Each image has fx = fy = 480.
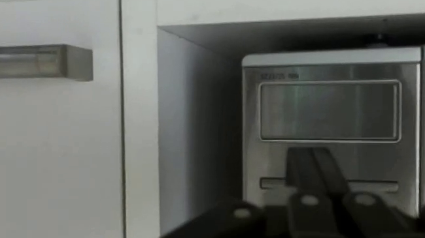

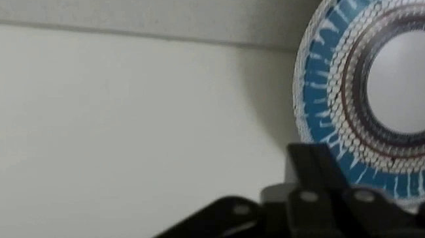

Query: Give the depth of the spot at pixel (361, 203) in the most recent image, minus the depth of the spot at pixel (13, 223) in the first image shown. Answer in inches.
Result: -5.7 inches.
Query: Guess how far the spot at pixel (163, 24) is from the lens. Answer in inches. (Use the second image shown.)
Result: 27.2 inches.
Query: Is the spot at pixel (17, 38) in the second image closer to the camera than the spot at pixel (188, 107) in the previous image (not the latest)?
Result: No.
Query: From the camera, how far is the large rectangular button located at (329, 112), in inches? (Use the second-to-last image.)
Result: 9.4 inches.
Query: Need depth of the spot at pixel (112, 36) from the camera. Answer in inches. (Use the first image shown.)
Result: 9.9 inches.
